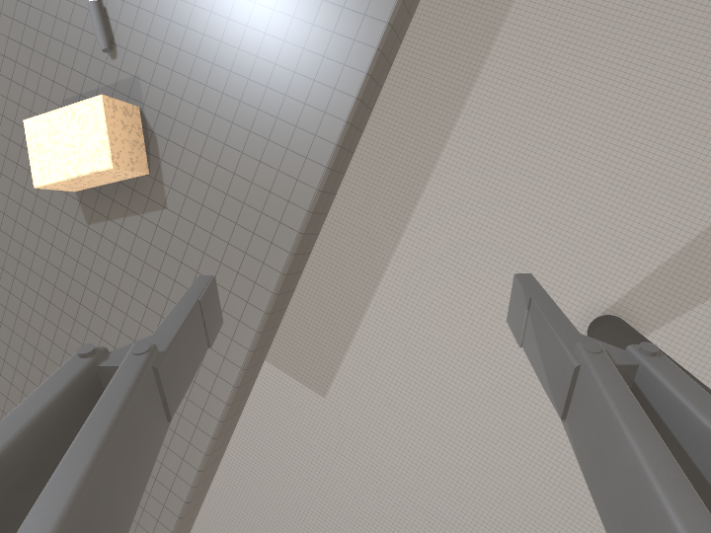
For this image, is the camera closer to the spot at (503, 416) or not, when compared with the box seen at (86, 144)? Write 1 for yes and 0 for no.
0
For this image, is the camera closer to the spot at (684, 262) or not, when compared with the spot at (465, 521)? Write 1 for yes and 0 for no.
1
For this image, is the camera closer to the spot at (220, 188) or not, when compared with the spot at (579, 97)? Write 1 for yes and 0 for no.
1
